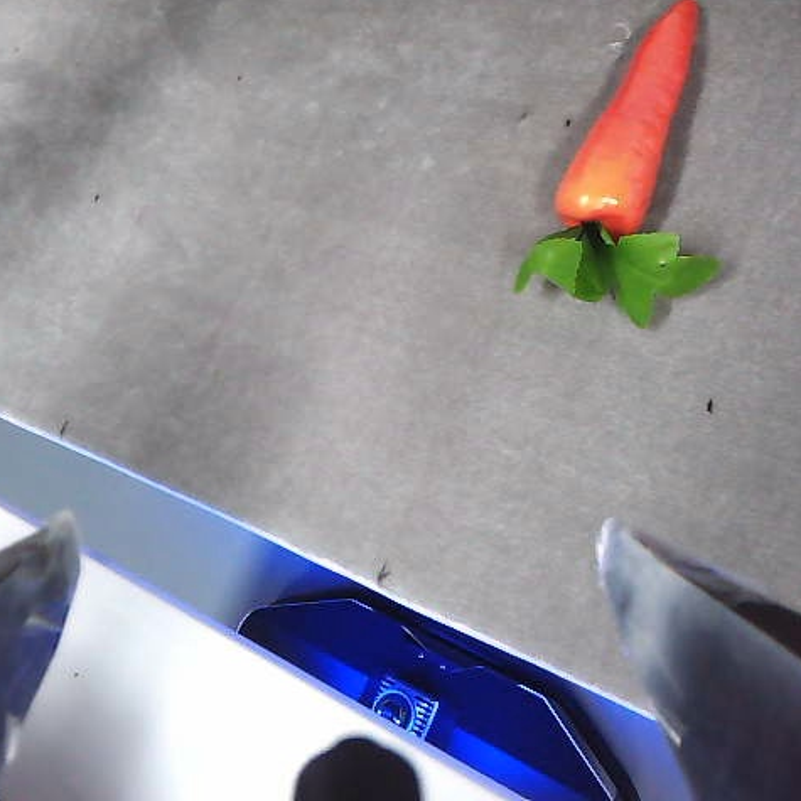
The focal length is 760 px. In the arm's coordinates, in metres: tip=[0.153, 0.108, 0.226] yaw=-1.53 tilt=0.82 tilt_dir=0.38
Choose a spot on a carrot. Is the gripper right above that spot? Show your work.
Carrot: at (624, 154)
Where the gripper would land: (513, 641)
Gap right in the picture ≈ 0.069 m
Gap up in the picture ≈ 0.205 m
Picture right, in the arm's axes = (cos(yaw), sin(yaw)) = (cos(-1.53), sin(-1.53)) = (0.041, -0.999)
Picture up, in the arm's axes = (-sin(yaw), cos(yaw)) = (0.999, 0.041)
Move = gap right · picture right + gap up · picture up = 0.069 · (0.041, -0.999) + 0.205 · (0.999, 0.041) = (0.208, -0.061) m
Goal = tip + move = (0.153, 0.108) + (0.208, -0.061) = (0.361, 0.047) m
Length of the move = √(0.208² + (-0.061)²) = 0.217 m
Lined up (within 0.02 m)? 0.217 ≥ 0.02, so no
